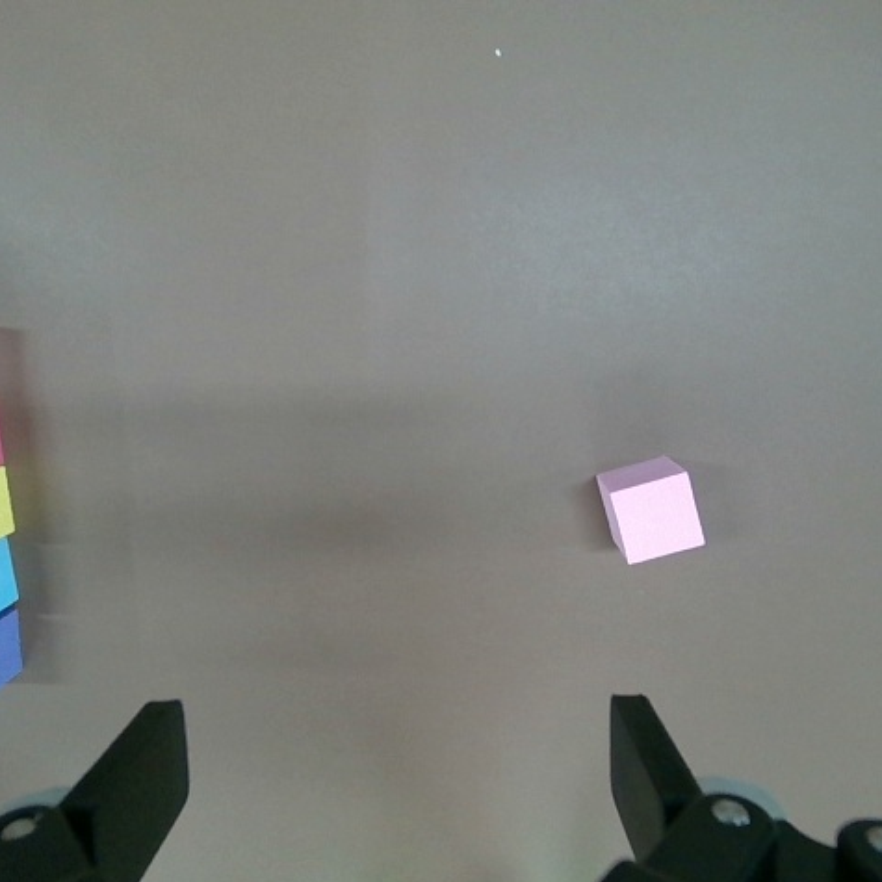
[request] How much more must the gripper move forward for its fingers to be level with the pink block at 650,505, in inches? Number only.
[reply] 14.9
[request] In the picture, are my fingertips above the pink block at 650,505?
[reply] no
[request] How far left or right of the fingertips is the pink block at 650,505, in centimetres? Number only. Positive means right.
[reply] 16.9
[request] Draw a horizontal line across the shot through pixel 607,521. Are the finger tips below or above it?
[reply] below
